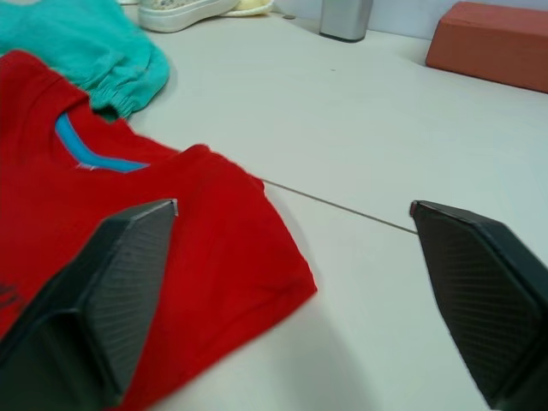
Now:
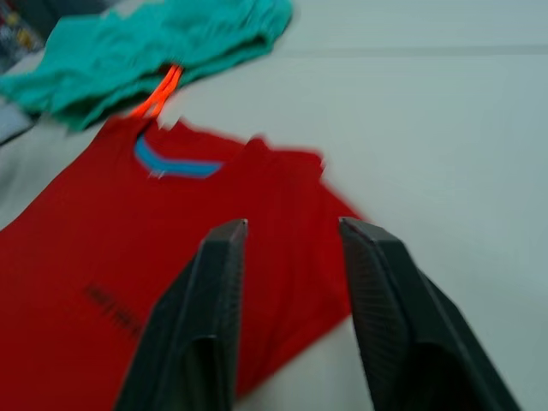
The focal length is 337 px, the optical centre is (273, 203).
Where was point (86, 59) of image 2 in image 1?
out of view
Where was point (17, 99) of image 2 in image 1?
out of view
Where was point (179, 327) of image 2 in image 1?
on the gripper
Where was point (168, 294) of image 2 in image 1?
on the gripper
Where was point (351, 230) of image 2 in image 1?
on the gripper
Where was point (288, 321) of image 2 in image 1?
moved
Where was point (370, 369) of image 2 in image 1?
on the gripper
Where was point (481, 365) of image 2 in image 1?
on the gripper
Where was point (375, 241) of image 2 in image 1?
on the gripper
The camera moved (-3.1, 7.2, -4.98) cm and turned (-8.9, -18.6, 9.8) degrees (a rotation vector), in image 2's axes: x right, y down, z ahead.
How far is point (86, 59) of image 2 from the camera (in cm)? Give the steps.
In image 1: out of view, so can't triangulate
Depth by eye ≈ 37.6 cm
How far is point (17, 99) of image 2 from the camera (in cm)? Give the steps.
In image 1: out of view, so can't triangulate
Depth by eye ≈ 35.6 cm
